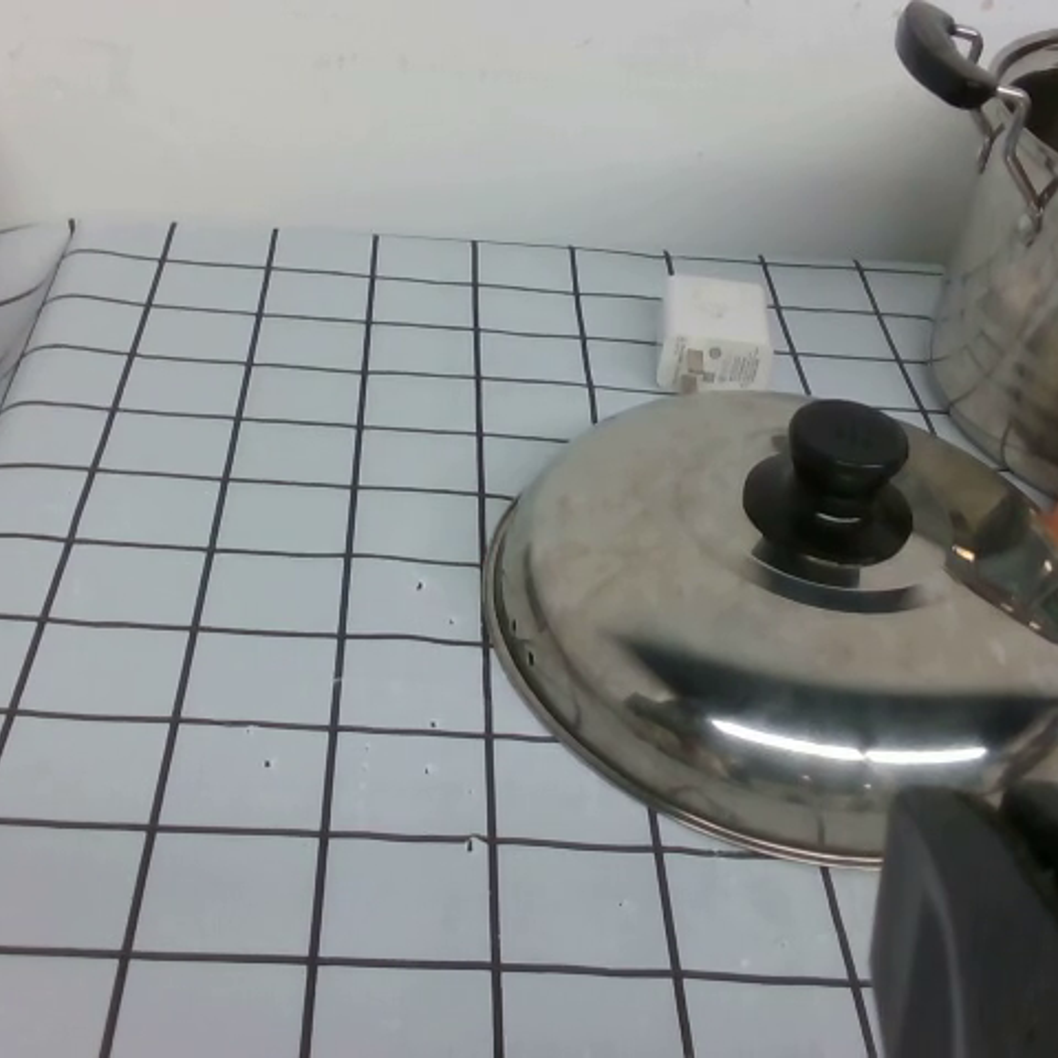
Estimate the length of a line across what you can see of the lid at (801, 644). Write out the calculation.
Actual span ≈ 14.1 cm
Edges: (725, 836), (891, 420)
Span in pixels = √((891 - 725)² + (836 - 420)²) = 448 px
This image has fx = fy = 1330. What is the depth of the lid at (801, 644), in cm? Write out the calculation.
Depth = focal length · actual span / span in pixels = 1330 · 14.1 / 448 = 41.9 cm
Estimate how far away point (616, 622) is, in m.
0.402
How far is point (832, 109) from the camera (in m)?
0.648
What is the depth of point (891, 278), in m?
0.671
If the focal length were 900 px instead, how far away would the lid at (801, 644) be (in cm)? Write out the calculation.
Depth = focal length · actual span / span in pixels = 900 · 14.1 / 448 = 28.3 cm
